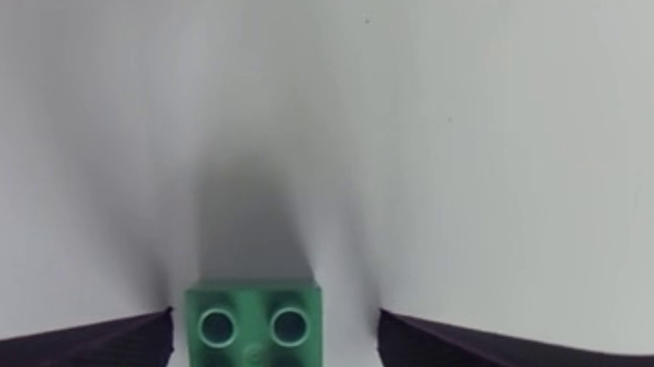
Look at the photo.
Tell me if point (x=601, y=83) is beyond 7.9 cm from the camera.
Yep.

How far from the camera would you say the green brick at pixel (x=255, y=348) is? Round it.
10 cm.

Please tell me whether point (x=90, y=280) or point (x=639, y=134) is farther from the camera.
Point (x=639, y=134).

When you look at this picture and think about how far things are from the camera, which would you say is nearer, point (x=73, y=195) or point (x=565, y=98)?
Point (x=73, y=195).

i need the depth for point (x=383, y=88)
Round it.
12 cm.

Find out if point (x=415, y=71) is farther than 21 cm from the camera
Nope.

